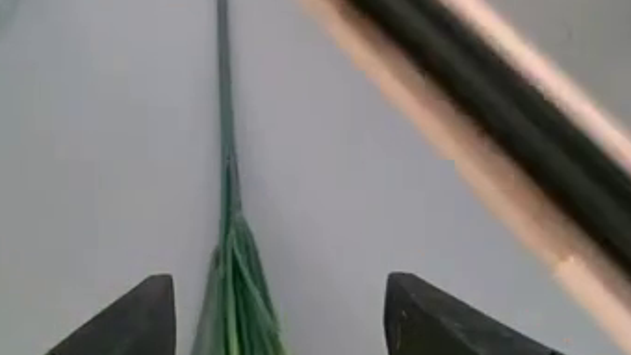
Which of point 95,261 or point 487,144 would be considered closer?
point 95,261

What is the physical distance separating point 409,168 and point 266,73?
0.072 m

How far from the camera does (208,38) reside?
0.264 metres

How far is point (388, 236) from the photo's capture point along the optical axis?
0.234 meters

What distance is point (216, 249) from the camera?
0.743 ft

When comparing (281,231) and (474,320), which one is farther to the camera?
(281,231)

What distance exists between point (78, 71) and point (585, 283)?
0.218 m

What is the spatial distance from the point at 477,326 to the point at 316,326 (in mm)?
139

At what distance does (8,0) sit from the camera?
26.4 centimetres

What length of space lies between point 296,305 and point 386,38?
0.123 meters

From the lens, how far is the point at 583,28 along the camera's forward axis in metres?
1.342

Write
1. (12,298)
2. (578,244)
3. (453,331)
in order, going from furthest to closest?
(578,244)
(12,298)
(453,331)

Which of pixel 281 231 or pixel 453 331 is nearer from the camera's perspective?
pixel 453 331

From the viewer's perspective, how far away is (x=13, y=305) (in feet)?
0.691

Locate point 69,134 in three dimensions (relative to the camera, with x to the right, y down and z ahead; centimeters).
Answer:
(-10.2, -1.8, 24.1)

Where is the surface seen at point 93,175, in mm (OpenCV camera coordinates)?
(-90, -1, 234)

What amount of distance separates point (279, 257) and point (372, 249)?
3.5cm

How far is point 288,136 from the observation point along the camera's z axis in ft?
0.814

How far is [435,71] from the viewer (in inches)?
10.41

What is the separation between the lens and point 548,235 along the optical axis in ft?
0.787

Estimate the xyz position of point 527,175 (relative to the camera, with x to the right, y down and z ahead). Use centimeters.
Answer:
(8.1, 0.0, 24.9)

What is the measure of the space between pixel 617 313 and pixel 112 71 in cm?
21.8

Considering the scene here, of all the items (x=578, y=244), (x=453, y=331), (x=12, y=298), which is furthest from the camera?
(x=578, y=244)
